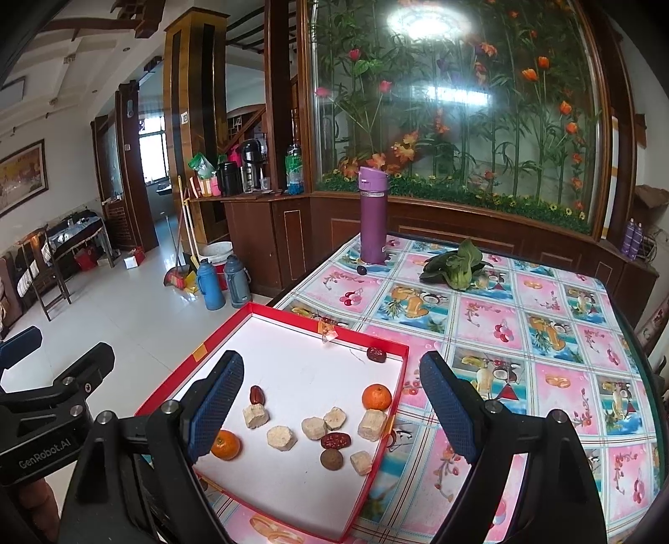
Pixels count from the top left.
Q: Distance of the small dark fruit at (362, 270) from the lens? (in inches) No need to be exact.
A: 22
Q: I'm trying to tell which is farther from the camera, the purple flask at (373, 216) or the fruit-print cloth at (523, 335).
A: purple flask
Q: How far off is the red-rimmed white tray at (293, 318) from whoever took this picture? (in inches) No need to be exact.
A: 15
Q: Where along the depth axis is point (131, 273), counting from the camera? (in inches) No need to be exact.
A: 91
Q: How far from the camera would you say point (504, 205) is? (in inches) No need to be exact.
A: 43
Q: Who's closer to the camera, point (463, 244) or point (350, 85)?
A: point (463, 244)
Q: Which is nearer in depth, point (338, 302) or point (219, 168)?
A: point (338, 302)
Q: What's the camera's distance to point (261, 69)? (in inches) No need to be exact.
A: 127
